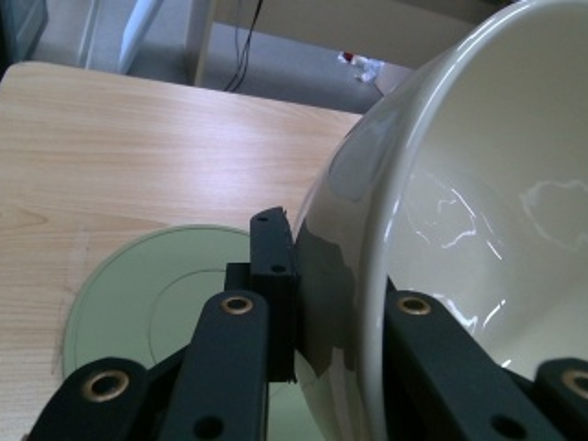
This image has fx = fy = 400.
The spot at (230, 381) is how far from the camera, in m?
0.055m.
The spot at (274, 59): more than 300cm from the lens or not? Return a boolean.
False
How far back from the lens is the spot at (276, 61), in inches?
84.7in.
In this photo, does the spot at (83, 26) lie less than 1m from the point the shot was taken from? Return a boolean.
False
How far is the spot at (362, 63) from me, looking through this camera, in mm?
2522mm.
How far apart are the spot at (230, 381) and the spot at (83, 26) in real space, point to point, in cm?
216.2cm.
